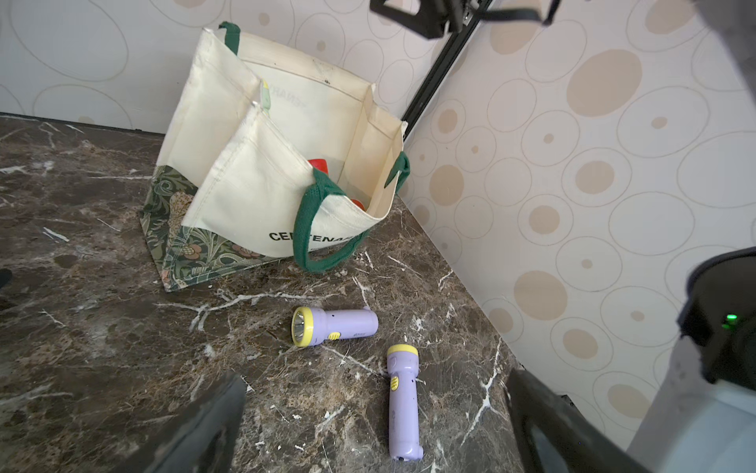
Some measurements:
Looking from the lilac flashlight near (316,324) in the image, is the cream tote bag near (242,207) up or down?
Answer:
up
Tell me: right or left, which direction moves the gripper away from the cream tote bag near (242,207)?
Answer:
right
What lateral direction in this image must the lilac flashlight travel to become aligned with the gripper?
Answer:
right
